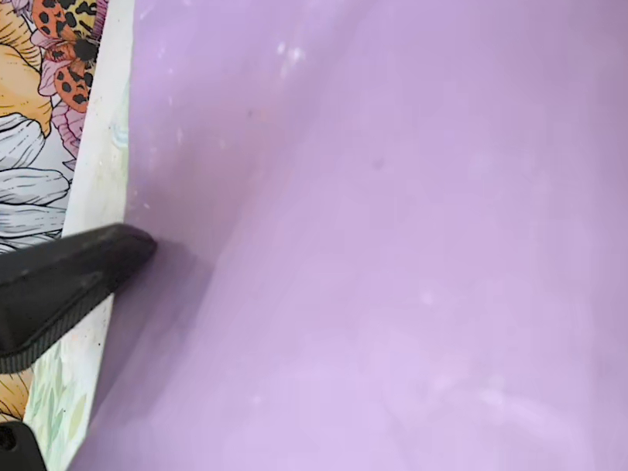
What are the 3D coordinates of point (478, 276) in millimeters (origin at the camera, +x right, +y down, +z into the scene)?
(12, 3, 39)

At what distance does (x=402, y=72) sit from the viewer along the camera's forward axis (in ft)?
0.160

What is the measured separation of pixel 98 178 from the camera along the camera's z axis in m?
0.554

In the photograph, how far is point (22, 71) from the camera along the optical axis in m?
0.707

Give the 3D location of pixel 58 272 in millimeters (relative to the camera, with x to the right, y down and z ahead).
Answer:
(-60, 9, 124)

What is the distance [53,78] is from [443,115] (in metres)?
0.785

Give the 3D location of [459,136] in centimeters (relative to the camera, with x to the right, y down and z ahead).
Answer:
(1.2, -0.7, 4.3)

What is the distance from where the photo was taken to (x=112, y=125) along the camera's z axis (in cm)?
55.1

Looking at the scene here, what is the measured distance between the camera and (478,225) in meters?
0.040

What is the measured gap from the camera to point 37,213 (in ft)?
2.345

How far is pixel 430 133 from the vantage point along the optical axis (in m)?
0.045

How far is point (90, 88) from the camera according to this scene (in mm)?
751

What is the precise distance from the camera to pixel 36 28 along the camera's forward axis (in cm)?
71.7
